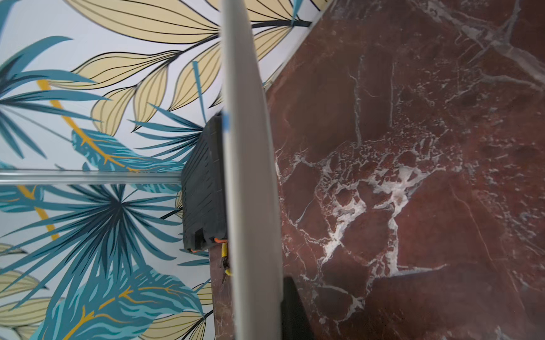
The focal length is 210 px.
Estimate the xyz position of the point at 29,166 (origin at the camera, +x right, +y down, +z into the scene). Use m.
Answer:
(-0.691, -0.009, 0.592)

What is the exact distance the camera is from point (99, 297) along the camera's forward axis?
59.5cm

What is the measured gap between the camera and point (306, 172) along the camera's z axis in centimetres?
33.6

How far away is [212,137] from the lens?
491 millimetres

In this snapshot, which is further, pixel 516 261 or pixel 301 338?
pixel 516 261

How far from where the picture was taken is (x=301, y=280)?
34.0 cm

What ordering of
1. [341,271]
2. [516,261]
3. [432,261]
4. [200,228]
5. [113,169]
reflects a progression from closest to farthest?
[516,261], [432,261], [341,271], [200,228], [113,169]

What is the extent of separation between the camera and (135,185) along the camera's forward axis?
74.7 cm

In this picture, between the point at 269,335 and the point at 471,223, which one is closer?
the point at 269,335

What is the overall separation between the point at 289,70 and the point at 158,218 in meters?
0.66

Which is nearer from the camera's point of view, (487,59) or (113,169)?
(487,59)

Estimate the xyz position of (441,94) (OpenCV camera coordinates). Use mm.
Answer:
(156, -66, 194)

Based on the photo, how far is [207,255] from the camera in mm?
791

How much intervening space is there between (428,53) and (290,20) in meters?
0.23

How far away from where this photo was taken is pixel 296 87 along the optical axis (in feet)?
1.19

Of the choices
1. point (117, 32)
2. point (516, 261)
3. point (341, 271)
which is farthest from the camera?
point (117, 32)

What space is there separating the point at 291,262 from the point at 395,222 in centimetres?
19.4

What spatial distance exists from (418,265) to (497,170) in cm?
10.3

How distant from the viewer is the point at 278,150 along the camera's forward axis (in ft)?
1.32

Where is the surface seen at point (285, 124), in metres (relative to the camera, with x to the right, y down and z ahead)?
(0.024, -0.079, 0.386)

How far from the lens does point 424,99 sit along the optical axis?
0.672 feet

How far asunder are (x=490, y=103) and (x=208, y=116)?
1.666 feet

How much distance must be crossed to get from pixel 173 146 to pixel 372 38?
57.1cm
